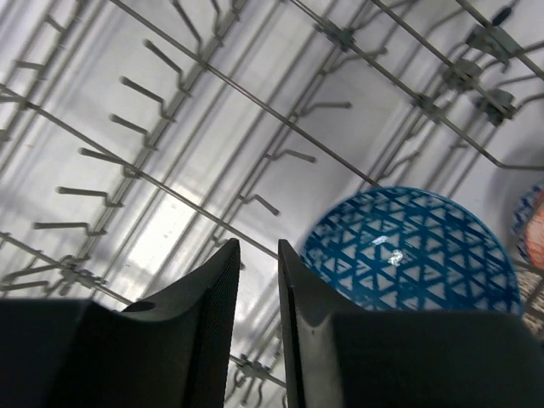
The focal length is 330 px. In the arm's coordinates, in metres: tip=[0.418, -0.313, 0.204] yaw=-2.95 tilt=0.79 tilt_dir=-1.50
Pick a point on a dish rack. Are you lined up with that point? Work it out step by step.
Dish rack: at (172, 127)
Spot straight below the gripper: (244, 205)
Error right in the image ≈ -0.068 m
Error up in the image ≈ 0.075 m
Image right, in the arm's axes = (cos(yaw), sin(yaw)) = (cos(-2.95), sin(-2.95)) = (-0.982, -0.190)
Image up, in the arm's axes = (-sin(yaw), cos(yaw)) = (0.190, -0.982)
Move = error right · image right + error up · image up = -0.068 · (-0.982, -0.190) + 0.075 · (0.190, -0.982) = (0.081, -0.061) m
Goal = tip + move = (0.418, -0.313) + (0.081, -0.061) = (0.499, -0.374) m
Distance to move = √(0.081² + (-0.061)²) = 0.101 m
Lined up (within 0.02 m)? 0.101 ≥ 0.02, so no
